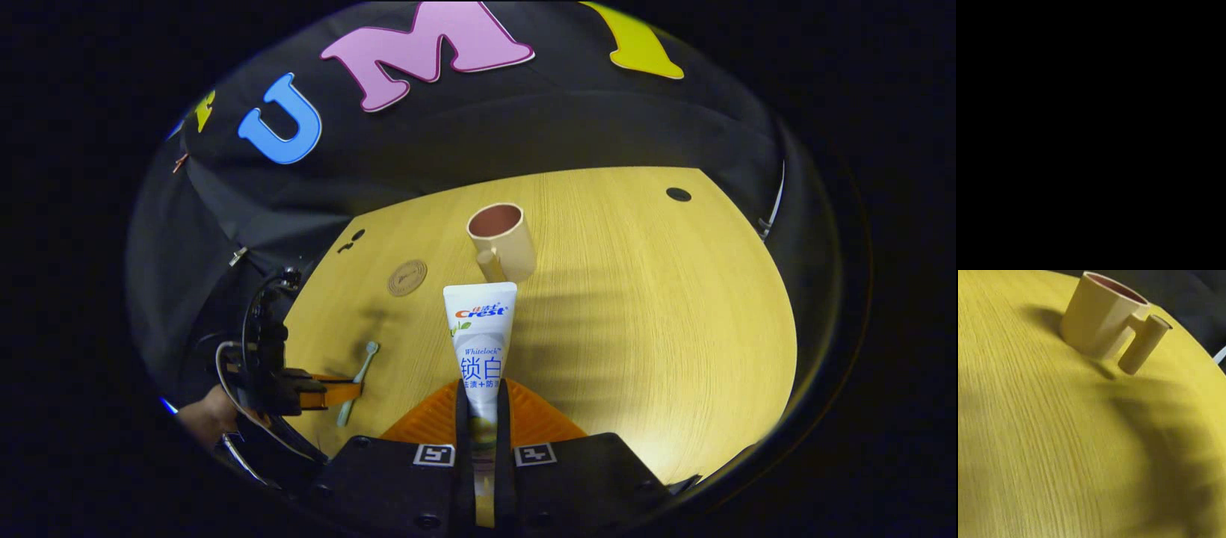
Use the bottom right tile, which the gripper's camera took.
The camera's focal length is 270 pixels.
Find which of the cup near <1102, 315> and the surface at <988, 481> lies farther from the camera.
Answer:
The cup near <1102, 315>.
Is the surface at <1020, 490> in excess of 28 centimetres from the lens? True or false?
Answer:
False.
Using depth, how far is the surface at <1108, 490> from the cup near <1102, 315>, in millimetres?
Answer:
184 millimetres.
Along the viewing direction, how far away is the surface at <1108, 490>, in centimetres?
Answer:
20.3 centimetres.
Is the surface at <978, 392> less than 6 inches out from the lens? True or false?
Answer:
False.
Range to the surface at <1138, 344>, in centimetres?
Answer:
25.8 centimetres.
